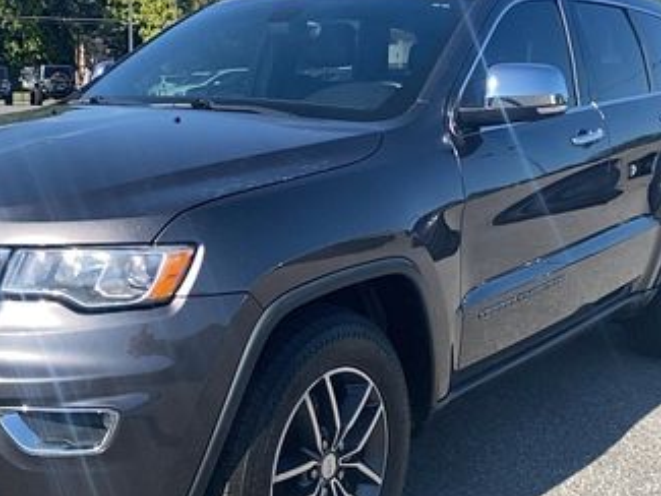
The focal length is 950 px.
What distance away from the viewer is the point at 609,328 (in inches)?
224

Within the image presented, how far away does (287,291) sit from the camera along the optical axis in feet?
7.83

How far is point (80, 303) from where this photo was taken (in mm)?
2138

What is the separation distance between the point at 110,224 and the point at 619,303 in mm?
2904

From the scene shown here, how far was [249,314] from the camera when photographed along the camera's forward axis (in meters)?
2.28

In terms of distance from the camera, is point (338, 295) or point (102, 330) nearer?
point (102, 330)

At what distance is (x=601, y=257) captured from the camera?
4066mm

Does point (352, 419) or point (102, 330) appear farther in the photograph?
point (352, 419)

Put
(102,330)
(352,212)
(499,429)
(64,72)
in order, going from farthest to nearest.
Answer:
1. (64,72)
2. (499,429)
3. (352,212)
4. (102,330)

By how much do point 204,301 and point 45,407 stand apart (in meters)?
0.42

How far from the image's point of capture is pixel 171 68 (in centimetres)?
385

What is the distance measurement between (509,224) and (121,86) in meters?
1.67

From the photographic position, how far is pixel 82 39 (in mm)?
61175

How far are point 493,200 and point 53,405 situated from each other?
1694 mm

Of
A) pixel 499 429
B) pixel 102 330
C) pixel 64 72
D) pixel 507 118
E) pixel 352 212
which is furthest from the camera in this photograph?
pixel 64 72

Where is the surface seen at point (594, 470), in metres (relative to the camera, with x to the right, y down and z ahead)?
(1.00, 0.84, 3.73)

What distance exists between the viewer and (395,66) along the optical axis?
11.0ft

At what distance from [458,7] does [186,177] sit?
1.61m

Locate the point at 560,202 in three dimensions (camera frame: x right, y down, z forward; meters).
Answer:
(0.88, -0.18, 3.71)

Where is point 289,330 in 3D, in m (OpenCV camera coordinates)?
(-0.11, 0.22, 2.52)

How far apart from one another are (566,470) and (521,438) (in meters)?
0.32

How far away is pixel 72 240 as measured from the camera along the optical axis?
2.15 metres

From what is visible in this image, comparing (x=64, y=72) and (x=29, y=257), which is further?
(x=64, y=72)
